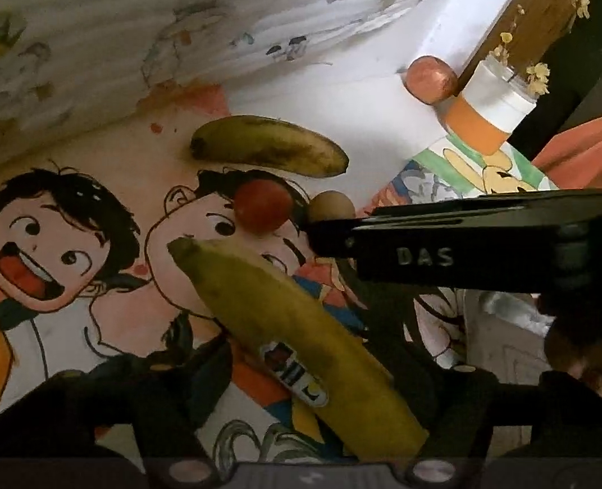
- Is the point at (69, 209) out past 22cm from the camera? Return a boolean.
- false
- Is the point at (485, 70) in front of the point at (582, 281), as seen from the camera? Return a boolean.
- false
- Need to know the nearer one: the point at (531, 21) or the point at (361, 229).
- the point at (361, 229)
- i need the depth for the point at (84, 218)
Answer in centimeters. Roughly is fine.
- 18cm
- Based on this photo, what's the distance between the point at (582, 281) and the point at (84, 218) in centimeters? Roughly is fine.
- 20cm
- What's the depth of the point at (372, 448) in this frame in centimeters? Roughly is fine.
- 15cm
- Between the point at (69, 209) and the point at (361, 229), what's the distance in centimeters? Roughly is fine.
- 14cm
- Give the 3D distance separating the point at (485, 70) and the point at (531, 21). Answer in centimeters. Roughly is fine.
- 13cm
